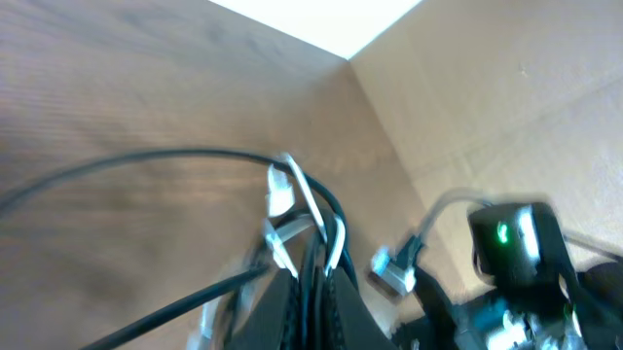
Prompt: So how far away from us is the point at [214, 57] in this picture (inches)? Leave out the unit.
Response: 18.9

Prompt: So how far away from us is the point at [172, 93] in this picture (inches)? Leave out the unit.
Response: 15.1

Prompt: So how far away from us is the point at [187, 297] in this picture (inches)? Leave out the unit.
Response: 11.0

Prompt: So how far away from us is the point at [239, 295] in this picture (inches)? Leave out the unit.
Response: 12.9

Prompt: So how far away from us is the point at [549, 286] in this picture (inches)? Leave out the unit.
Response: 10.1

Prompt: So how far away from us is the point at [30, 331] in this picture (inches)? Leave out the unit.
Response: 7.9

